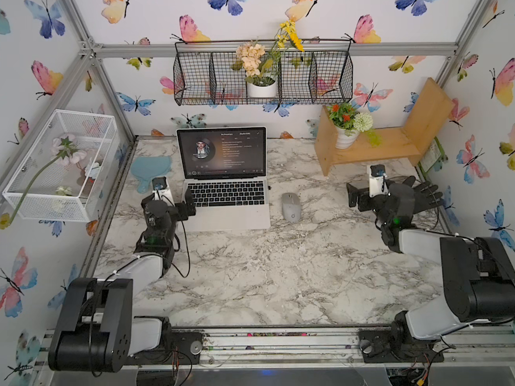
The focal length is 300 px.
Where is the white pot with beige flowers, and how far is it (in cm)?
(260, 78), 90.8 cm
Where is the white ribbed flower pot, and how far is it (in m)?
(344, 139), 1.020 m
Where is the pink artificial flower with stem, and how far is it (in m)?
(64, 148), 0.730 m
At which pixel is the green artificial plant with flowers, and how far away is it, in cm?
(343, 116), 97.4 cm
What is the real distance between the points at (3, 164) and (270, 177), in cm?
76.4
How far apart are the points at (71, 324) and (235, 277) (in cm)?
49.7
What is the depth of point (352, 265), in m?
0.894
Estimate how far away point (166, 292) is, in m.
0.848
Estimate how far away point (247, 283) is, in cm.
86.0
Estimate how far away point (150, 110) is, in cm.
117.3
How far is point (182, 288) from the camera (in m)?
0.852
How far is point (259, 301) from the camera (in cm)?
83.0
